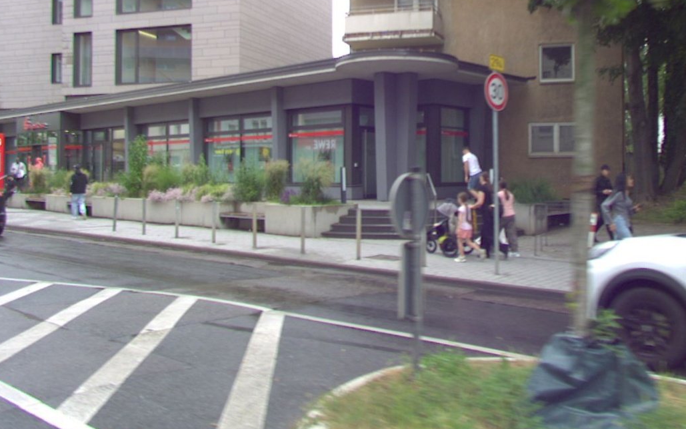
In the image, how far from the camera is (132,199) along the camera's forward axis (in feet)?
75.5

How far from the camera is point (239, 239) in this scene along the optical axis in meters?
16.7

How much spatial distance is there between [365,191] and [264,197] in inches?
157

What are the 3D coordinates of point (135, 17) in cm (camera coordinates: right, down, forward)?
(-1034, -963, 3369)

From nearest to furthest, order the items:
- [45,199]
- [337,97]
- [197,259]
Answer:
[197,259]
[337,97]
[45,199]

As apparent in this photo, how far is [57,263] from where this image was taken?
12.0m

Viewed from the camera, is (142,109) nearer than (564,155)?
No

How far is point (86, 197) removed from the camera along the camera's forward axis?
909 inches

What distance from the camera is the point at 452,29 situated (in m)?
23.8

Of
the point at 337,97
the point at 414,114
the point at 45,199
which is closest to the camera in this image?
the point at 414,114

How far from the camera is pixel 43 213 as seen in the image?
27.6 m

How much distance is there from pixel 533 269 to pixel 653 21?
1060 centimetres

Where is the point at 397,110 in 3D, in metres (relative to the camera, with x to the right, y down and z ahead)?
(1.68, -3.06, 19.96)

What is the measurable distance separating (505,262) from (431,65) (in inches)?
326

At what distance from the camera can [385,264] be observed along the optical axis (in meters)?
11.8

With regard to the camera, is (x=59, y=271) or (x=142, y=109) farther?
(x=142, y=109)

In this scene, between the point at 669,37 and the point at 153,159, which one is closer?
the point at 669,37

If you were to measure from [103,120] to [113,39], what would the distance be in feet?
15.2

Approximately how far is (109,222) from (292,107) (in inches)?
282

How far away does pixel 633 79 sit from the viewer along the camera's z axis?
62.3 ft

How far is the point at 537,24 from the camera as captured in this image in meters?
22.6

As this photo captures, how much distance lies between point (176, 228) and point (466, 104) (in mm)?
10064

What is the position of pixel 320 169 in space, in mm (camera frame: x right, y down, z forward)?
(-555, -1134, 17133)
